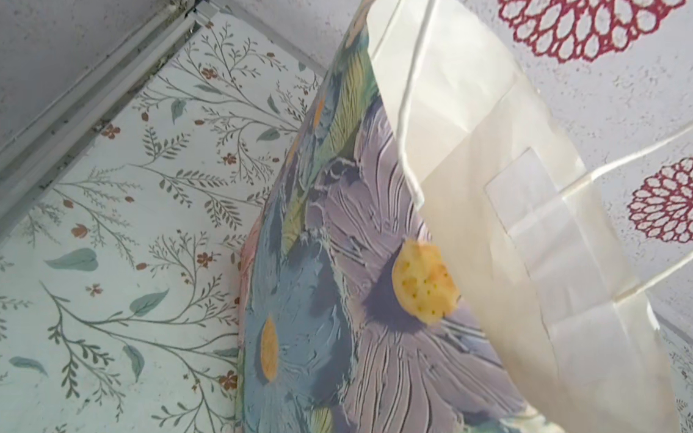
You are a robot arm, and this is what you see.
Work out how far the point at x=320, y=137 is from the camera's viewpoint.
213 millimetres

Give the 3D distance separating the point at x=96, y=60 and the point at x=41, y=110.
87 millimetres

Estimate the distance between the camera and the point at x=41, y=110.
439 millimetres

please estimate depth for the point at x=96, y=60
494 millimetres

